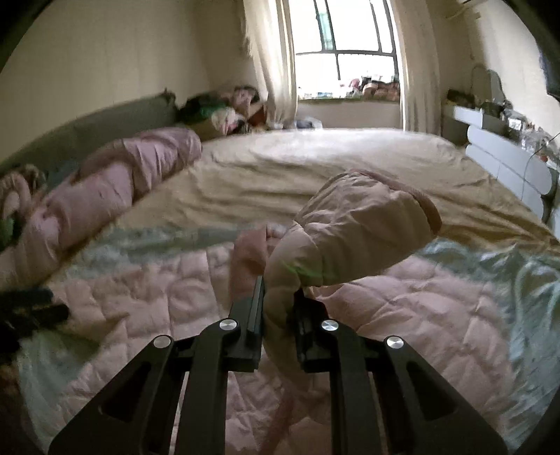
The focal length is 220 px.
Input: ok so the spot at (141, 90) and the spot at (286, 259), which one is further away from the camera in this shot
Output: spot at (141, 90)
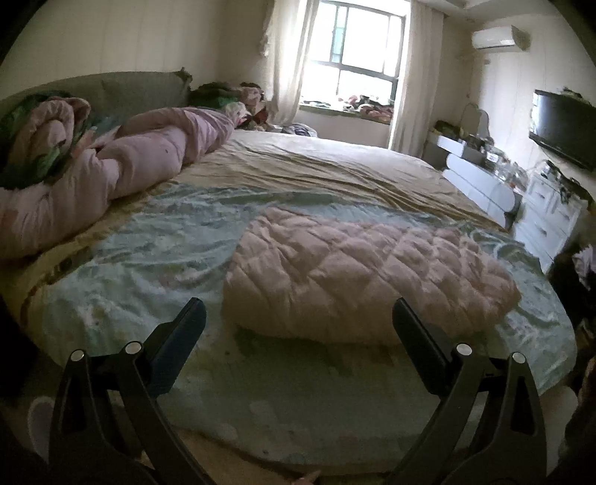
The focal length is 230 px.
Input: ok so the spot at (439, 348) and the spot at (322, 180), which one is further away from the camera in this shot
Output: spot at (322, 180)
